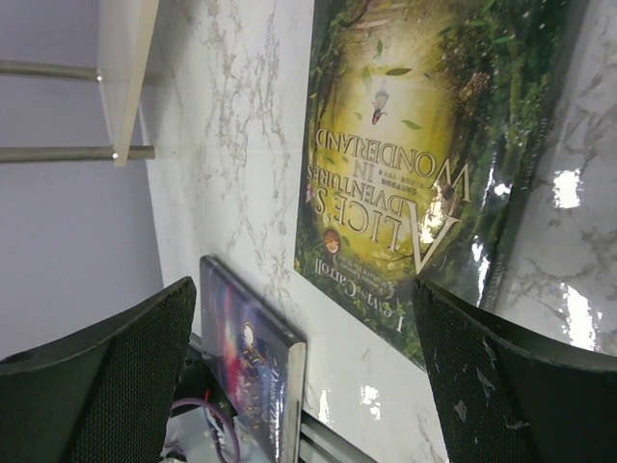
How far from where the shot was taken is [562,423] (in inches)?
2.42

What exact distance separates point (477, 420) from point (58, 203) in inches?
32.70

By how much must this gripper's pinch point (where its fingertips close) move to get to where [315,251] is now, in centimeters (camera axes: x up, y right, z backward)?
(0.8, 0.8, -11.6)

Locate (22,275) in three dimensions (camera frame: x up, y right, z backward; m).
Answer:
(-0.079, -0.529, -0.695)

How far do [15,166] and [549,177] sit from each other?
2.762 ft

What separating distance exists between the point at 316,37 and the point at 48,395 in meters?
0.228

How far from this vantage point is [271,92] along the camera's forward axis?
0.314 m

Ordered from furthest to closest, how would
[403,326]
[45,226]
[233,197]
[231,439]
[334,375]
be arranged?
[45,226]
[231,439]
[233,197]
[334,375]
[403,326]

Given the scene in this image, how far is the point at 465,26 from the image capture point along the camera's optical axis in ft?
0.499

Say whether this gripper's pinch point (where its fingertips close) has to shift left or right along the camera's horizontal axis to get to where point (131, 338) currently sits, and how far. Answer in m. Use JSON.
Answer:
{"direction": "left", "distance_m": 0.042}

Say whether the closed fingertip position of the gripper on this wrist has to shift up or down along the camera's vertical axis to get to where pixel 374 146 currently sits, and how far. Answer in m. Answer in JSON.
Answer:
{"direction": "up", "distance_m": 0.068}

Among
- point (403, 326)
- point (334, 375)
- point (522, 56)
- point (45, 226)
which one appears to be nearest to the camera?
point (522, 56)

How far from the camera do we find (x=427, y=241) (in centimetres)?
18.3

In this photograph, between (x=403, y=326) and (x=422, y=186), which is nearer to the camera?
(x=422, y=186)

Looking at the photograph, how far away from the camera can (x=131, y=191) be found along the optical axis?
31.53 inches

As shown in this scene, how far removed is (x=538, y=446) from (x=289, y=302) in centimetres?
27.6

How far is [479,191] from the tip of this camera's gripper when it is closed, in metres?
0.084

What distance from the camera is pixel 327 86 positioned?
229 mm

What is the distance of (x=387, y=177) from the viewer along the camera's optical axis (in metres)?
0.200

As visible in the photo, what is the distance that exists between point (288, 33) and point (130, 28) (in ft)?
0.825

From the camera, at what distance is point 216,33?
39.0cm

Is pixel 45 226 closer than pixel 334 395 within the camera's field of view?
No

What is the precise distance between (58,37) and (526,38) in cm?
88.9

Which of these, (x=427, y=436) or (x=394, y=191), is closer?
(x=394, y=191)

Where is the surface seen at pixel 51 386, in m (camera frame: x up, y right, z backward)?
(-0.027, -0.045, -0.065)

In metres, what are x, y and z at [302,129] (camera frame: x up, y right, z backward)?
(0.078, -0.003, -0.284)

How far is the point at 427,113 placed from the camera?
17.3 cm
